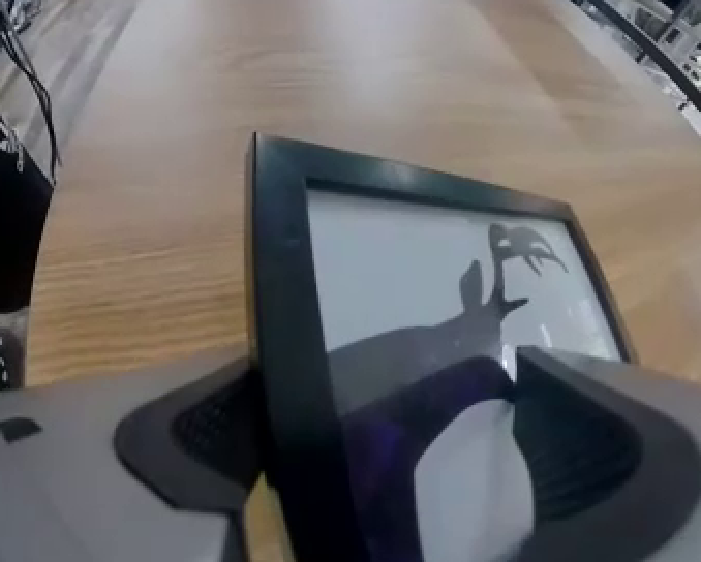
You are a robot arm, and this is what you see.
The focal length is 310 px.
point (575,240) distance to camera: 15.8 centimeters
point (474,118) range from camera: 22.3 centimeters
the table at (323,50) distance to camera: 22.7 centimeters
